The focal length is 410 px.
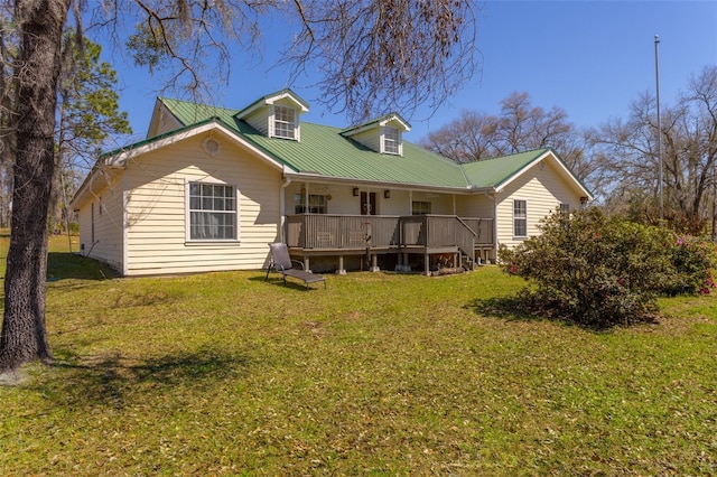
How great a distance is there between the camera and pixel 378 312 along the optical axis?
25.3 feet

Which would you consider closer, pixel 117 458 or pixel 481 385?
pixel 117 458

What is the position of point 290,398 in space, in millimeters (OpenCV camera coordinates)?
(-655, 1542, 3973)

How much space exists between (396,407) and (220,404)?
163 cm

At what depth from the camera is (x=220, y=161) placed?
11672 millimetres

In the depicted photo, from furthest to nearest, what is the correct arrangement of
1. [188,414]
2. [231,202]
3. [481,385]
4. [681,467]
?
[231,202], [481,385], [188,414], [681,467]

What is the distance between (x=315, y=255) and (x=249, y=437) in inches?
361

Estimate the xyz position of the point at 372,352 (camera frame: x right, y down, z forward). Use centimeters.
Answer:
(18, 148, 537)

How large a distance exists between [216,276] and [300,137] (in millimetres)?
7204

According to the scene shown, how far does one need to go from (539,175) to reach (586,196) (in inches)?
140

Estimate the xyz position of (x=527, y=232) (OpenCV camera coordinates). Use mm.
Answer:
(7558, -276, 18438)

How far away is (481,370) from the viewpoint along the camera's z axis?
473 cm

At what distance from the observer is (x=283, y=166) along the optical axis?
1202cm

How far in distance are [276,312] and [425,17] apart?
216 inches

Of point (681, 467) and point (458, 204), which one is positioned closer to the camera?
point (681, 467)

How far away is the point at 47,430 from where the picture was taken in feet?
10.9

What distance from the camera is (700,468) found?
9.38 feet

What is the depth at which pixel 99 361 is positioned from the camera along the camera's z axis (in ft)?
16.0

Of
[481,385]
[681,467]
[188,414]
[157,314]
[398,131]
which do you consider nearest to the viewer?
[681,467]

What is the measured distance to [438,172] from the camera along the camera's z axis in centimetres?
1772

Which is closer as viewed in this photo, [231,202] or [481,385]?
[481,385]

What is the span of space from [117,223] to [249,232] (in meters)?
3.46

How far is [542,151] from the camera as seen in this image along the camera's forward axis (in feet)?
58.7
